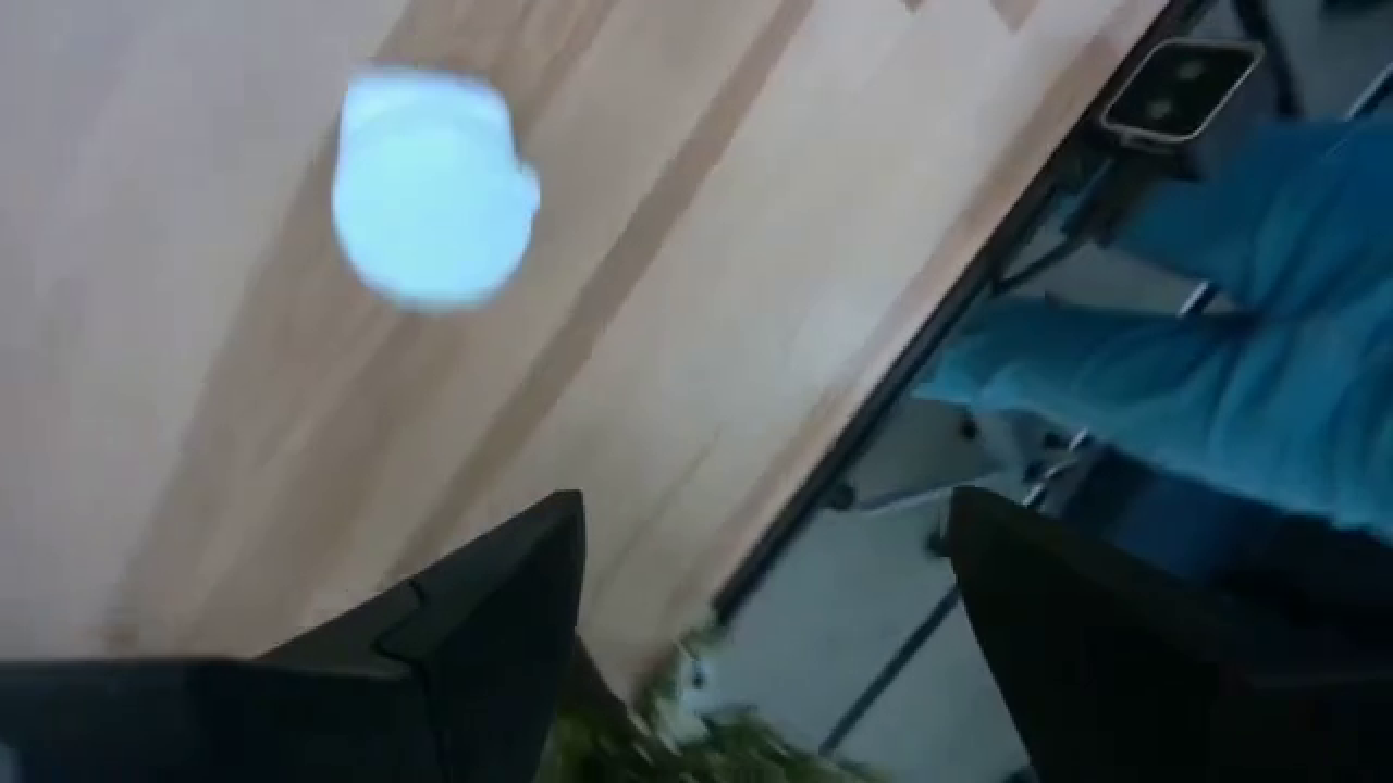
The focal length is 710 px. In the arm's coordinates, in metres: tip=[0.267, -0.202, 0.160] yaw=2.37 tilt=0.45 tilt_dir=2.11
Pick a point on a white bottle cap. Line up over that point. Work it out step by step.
White bottle cap: at (436, 185)
Going straight down, the gripper lands at: (529, 262)
Offset right in the picture: about -0.033 m
Offset up in the picture: about 0.041 m
Picture right, in the arm's axes = (cos(yaw), sin(yaw)) = (cos(2.37), sin(2.37)) = (-0.717, 0.697)
Picture up, in the arm's axes = (-sin(yaw), cos(yaw)) = (-0.697, -0.717)
Move = offset right * picture right + offset up * picture up = -0.033 * (-0.717, 0.697) + 0.041 * (-0.697, -0.717) = (-0.005, -0.052) m
Goal = tip + move = (0.267, -0.202) + (-0.005, -0.052) = (0.262, -0.254) m
Distance to move = sqrt((-0.005)^2 + (-0.052)^2) = 0.052 m
Lined up before moving (within 0.02 m)? 0.052 >= 0.02, so no
